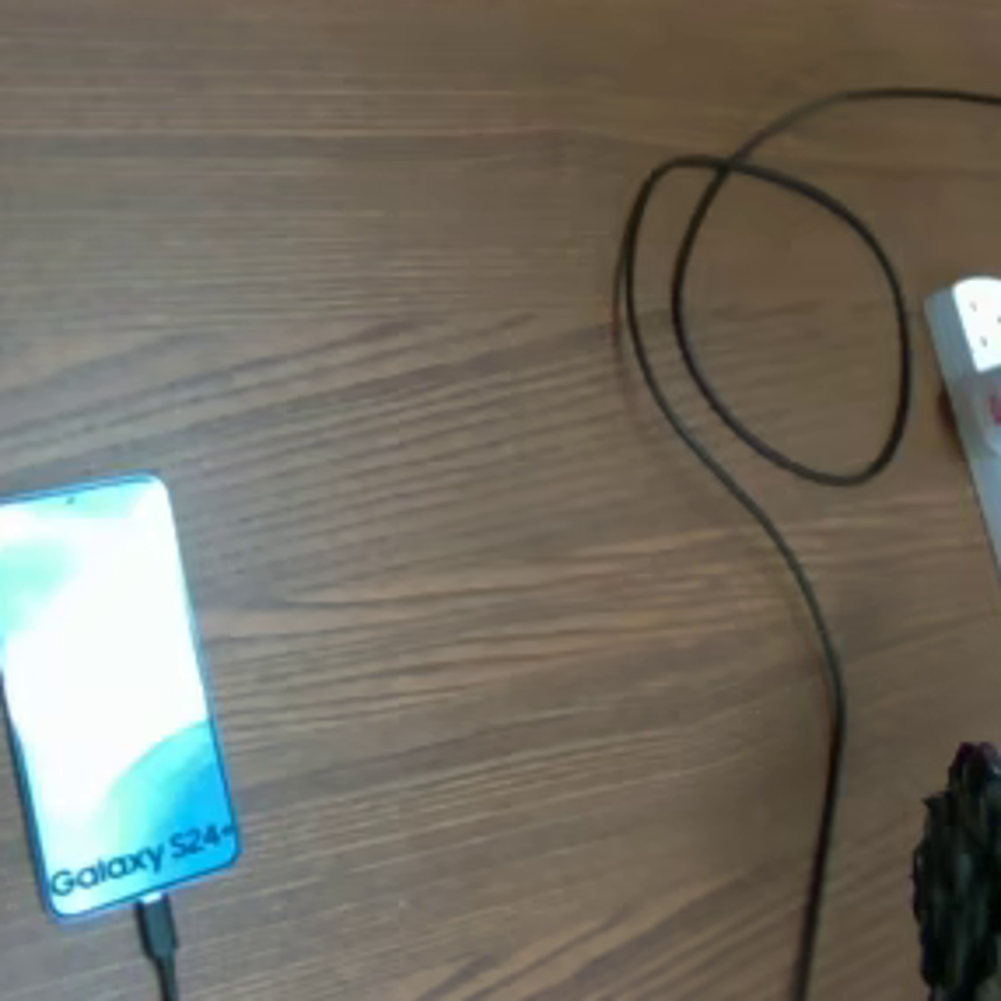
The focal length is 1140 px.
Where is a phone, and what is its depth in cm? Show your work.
Position in the image: (99, 666)
Opposite edges: (63, 488), (146, 892)
Apparent span = sqrt((146 - 63)^2 + (892 - 488)^2) = 412 px
Physical span ≈ 15.7 cm
Depth = focal length * physical span / apparent span = 1140 * 15.7 / 412 = 43.4 cm
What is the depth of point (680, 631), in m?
0.56
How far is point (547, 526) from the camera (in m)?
0.55
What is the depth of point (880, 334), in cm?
67.3
